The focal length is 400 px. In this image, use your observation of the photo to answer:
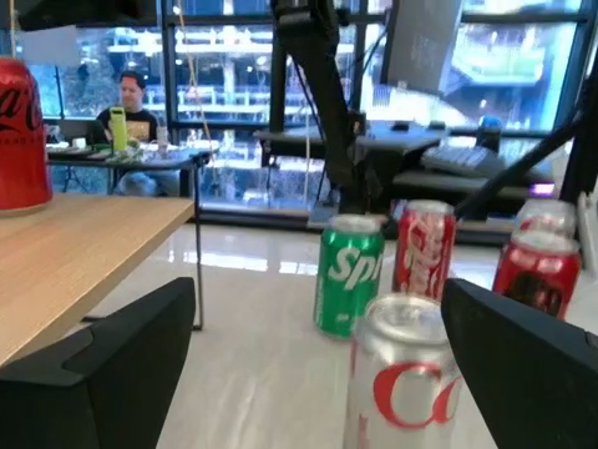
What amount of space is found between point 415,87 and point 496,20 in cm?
258.5

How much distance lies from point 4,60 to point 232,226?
1.716 feet

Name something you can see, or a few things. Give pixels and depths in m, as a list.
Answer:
- shelf board (4, 275): 0.203 m

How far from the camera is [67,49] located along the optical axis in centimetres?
303.8

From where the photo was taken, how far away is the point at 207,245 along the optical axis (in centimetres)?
68.3

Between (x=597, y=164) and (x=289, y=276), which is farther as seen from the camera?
(x=597, y=164)

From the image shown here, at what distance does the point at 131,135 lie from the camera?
2.471m

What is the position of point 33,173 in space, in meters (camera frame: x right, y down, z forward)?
(-0.216, -0.041, 0.310)

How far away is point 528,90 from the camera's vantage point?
326.0cm

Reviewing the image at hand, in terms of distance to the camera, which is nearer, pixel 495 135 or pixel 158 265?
pixel 158 265

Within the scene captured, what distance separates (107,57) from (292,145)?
2.899 m

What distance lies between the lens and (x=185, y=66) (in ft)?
10.917

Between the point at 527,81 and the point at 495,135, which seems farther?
the point at 527,81

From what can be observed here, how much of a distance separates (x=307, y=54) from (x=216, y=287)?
364 mm

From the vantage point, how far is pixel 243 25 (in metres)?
3.230

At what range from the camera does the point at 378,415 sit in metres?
0.229

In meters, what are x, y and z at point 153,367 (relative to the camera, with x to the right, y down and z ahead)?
(-0.029, 0.029, 0.079)

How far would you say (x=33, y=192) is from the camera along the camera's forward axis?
0.312 metres
